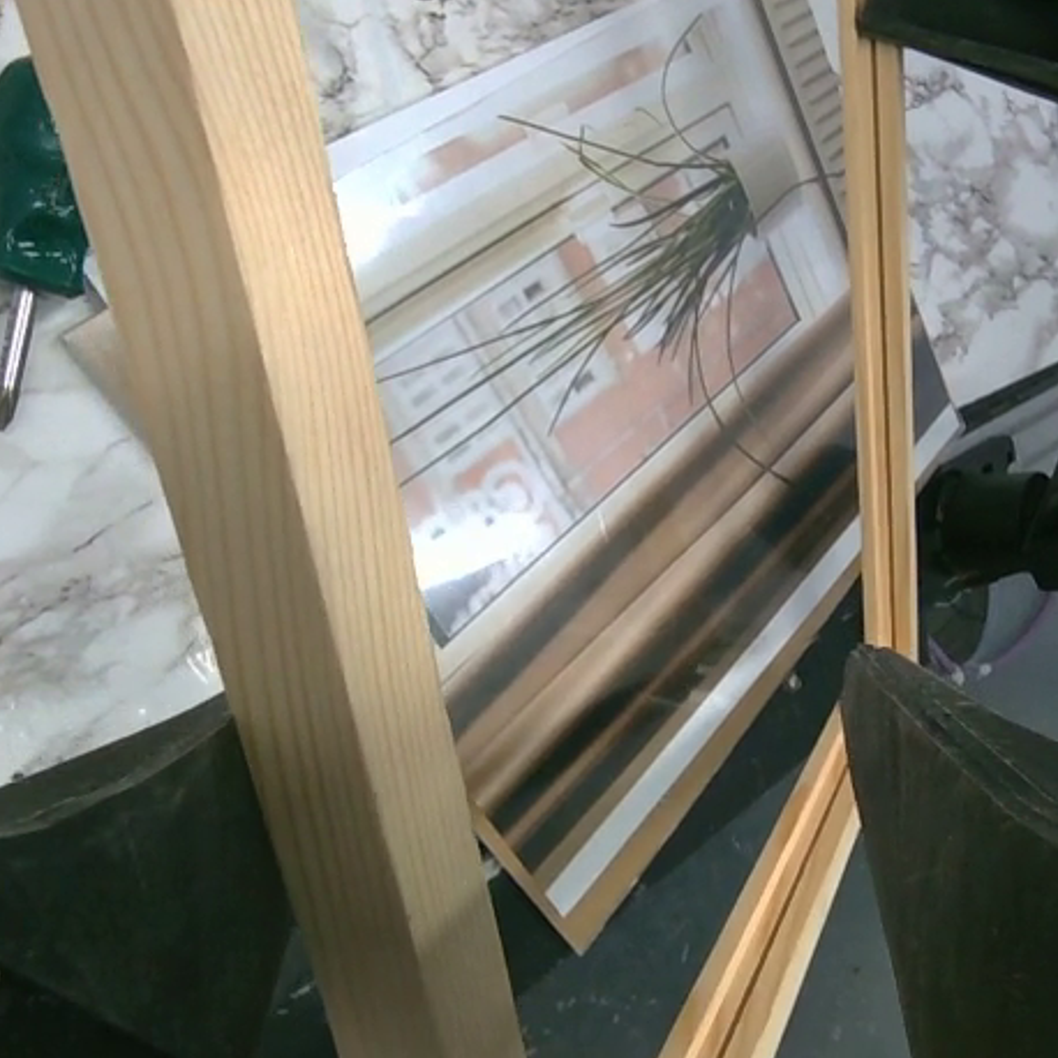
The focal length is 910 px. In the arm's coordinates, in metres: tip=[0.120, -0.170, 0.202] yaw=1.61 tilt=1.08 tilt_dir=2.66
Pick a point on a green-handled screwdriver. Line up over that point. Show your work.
Green-handled screwdriver: pixel (40, 243)
Going straight down, the gripper lands at: (217, 610)
Offset right in the picture ~ -0.052 m
Offset up in the picture ~ 0.099 m
Picture right, in the arm's axes = (cos(yaw), sin(yaw)) = (cos(1.61), sin(1.61)) = (-0.039, 0.999)
Picture up, in the arm's axes = (-sin(yaw), cos(yaw)) = (-0.999, -0.039)
Move = offset right * picture right + offset up * picture up = -0.052 * (-0.039, 0.999) + 0.099 * (-0.999, -0.039) = (-0.097, -0.056) m
New position = tip + move = (0.120, -0.170) + (-0.097, -0.056) = (0.023, -0.226) m
Distance to move = sqrt((-0.097)**2 + (-0.056)**2) = 0.112 m
Lined up already (within 0.02 m)? 0.112 >= 0.02, so no
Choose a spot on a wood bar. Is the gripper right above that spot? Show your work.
Wood bar: pixel (179, 91)
Going straight down, the gripper lands at: (217, 610)
Offset right in the picture ~ -0.070 m
Offset up in the picture ~ 0.064 m
Picture right, in the arm's axes = (cos(yaw), sin(yaw)) = (cos(1.61), sin(1.61)) = (-0.039, 0.999)
Picture up, in the arm's axes = (-sin(yaw), cos(yaw)) = (-0.999, -0.039)
Move = offset right * picture right + offset up * picture up = -0.070 * (-0.039, 0.999) + 0.064 * (-0.999, -0.039) = (-0.061, -0.072) m
New position = tip + move = (0.120, -0.170) + (-0.061, -0.072) = (0.059, -0.242) m
Distance to move = sqrt((-0.061)**2 + (-0.072)**2) = 0.094 m
Lined up (within 0.02 m)? 0.094 >= 0.02, so no
